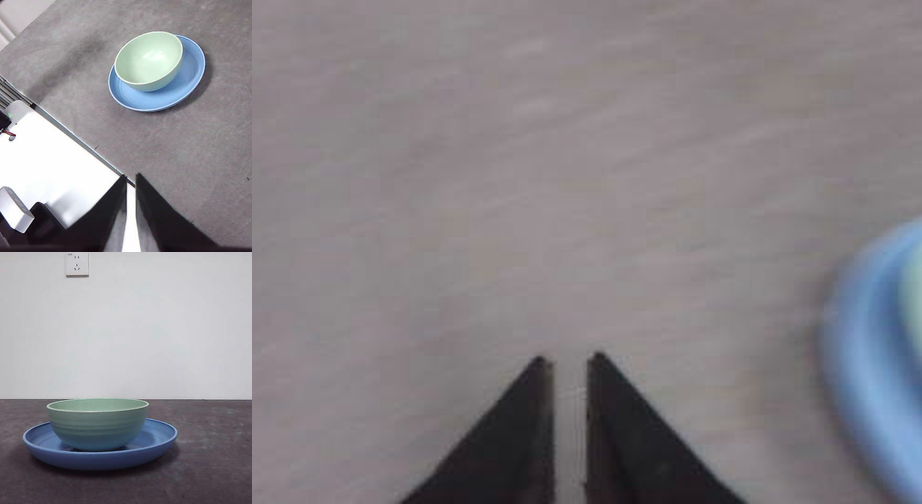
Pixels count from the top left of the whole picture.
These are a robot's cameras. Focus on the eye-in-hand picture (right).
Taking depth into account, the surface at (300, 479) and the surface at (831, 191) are 12 inches apart.
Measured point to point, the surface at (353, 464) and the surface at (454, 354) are 3 inches apart.
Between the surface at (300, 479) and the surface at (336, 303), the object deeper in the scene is the surface at (336, 303).
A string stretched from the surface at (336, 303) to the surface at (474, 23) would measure 11 inches.
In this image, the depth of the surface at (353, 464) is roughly 15 inches.
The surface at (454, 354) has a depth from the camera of 16 inches.
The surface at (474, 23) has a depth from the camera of 25 inches.
